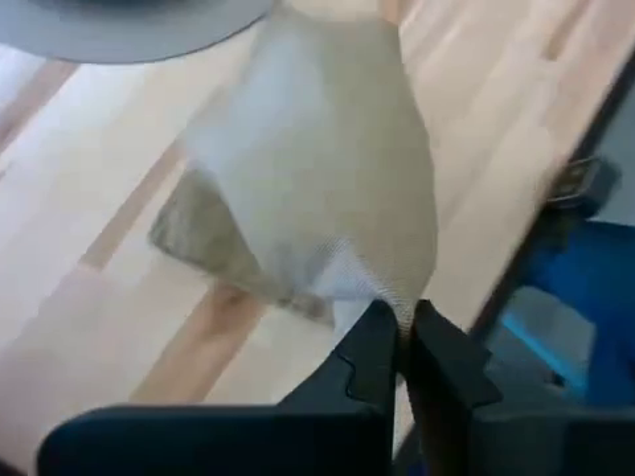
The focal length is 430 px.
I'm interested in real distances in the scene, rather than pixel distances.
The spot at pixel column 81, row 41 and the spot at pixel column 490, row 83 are 0.350 meters apart.
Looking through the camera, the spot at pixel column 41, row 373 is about 0.333 meters away.
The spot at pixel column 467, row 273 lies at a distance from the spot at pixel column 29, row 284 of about 0.347 meters.
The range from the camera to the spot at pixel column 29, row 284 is 0.338 meters.
